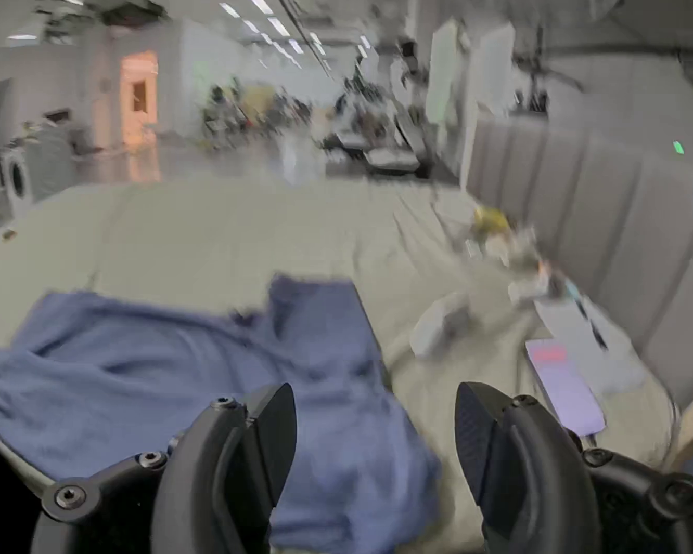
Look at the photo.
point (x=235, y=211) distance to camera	79.7 cm.
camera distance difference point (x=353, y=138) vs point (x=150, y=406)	362.5 cm.
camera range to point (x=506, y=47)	184.5 cm.
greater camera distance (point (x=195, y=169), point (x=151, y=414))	Point (x=195, y=169).
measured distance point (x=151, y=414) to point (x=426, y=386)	33.5 cm.
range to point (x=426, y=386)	34.8 cm.
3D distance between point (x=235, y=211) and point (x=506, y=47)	276.0 cm.
